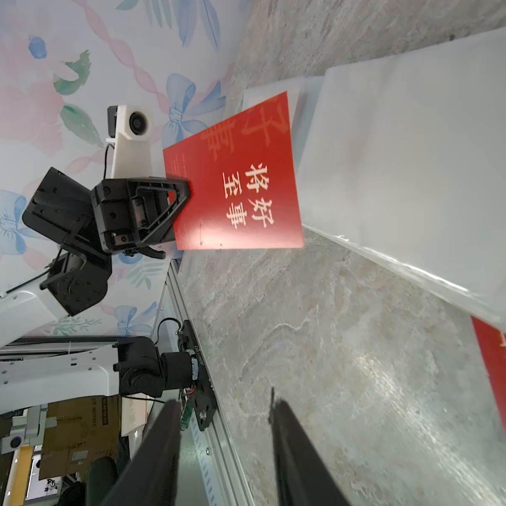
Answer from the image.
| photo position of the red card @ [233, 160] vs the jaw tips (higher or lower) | higher |
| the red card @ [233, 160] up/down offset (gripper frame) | up by 5.0 cm |
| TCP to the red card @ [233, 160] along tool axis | 16.2 cm |
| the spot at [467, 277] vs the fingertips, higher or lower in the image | higher |
